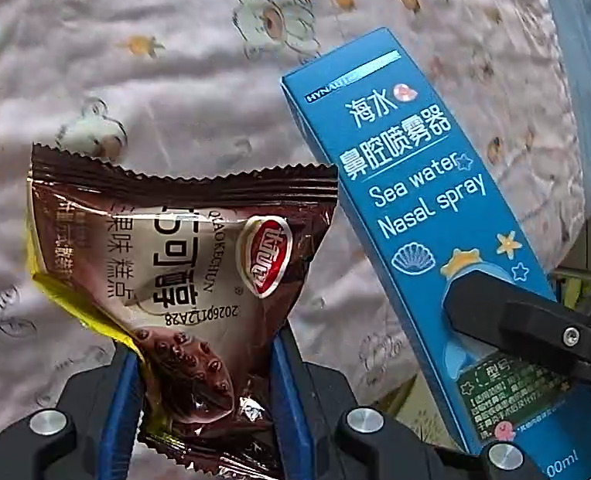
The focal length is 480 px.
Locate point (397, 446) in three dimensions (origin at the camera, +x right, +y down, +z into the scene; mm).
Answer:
(19, 35, 75)

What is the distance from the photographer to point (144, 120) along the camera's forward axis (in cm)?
20.8

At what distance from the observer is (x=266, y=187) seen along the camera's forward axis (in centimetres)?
11.4

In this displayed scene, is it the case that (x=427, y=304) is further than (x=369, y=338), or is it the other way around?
(x=369, y=338)

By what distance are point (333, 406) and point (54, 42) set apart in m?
0.189

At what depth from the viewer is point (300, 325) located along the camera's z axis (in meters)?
0.276

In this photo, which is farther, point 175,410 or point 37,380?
point 37,380

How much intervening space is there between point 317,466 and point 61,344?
0.166 m

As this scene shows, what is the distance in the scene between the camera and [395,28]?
299 mm

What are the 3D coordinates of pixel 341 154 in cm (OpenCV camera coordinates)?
(1.5, -2.8, 15.3)

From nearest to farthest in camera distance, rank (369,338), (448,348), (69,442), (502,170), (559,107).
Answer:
(69,442) < (448,348) < (369,338) < (502,170) < (559,107)

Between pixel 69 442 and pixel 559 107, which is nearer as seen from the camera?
pixel 69 442

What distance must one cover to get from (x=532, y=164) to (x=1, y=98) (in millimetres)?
435

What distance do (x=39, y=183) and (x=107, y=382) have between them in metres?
0.051

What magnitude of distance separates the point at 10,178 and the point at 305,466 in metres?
0.172

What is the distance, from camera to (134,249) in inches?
4.10

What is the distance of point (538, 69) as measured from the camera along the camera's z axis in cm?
42.1

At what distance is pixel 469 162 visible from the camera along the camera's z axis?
149 mm

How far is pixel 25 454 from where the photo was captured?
0.063 m

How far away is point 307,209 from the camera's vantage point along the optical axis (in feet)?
0.377

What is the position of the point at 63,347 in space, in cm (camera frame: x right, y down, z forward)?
(-10.5, 5.1, 19.7)

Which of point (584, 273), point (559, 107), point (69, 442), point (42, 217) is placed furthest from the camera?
point (584, 273)

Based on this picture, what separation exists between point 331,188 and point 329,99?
53 millimetres
